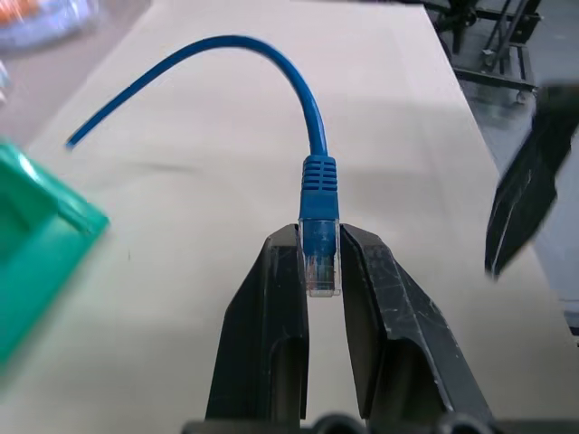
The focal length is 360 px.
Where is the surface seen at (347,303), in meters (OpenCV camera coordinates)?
(0.014, 0.020, 0.085)

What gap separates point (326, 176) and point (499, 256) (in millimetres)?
101

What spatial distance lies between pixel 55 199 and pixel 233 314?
16.2cm

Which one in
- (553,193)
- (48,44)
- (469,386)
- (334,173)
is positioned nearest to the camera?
(469,386)

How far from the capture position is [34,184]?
0.179 m

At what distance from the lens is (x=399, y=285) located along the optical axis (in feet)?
0.228

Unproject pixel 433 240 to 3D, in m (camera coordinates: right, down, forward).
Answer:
(0.097, 0.015, 0.238)

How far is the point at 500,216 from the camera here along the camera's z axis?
15.8cm

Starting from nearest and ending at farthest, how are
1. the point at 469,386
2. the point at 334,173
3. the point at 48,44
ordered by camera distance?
the point at 469,386 → the point at 334,173 → the point at 48,44

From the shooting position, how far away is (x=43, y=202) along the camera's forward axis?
18.4 centimetres

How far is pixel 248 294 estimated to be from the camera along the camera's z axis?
0.072 meters

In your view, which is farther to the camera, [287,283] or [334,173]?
[334,173]

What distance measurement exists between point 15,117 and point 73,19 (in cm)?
14.5

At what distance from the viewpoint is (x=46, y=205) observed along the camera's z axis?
0.185 metres

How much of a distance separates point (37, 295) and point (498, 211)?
0.220 m

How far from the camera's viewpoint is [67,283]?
0.210m

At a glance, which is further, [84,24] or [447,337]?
[84,24]

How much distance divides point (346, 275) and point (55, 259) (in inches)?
6.44

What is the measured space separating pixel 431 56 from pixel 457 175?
21.6 cm

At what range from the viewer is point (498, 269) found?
0.158 meters

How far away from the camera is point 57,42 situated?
1.243 feet

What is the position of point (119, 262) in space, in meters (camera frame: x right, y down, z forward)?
(-0.105, 0.027, 0.220)

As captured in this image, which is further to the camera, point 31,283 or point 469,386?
point 31,283
